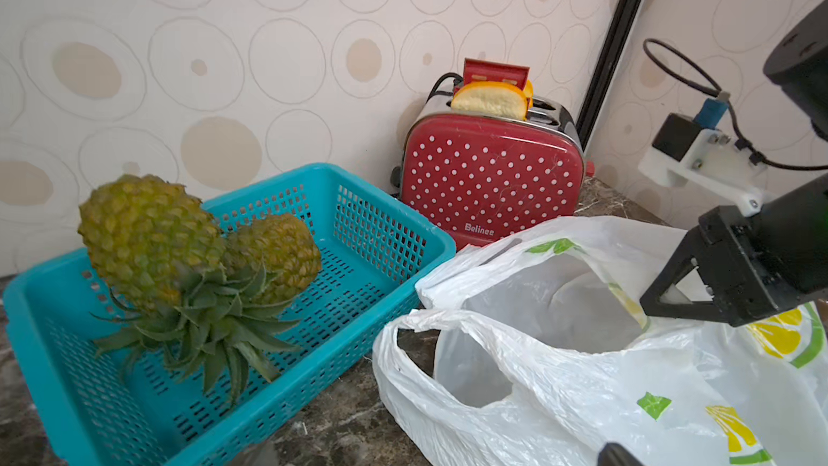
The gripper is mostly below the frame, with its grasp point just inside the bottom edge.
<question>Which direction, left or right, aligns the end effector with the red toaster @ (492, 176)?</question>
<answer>right</answer>
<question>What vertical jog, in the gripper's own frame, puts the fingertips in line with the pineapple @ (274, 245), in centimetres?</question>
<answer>7.9 down</answer>
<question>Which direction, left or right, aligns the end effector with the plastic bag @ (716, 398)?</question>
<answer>right</answer>
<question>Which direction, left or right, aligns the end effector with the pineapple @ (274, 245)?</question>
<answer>left</answer>
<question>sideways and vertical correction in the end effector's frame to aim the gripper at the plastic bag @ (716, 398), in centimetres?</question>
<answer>22.4 to the right, then 13.1 down</answer>
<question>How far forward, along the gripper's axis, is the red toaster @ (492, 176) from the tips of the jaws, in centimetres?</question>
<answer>41.1</answer>
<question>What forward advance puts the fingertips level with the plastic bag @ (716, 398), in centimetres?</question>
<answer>14.3</answer>
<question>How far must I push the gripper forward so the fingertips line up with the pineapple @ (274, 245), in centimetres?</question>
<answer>30.3</answer>
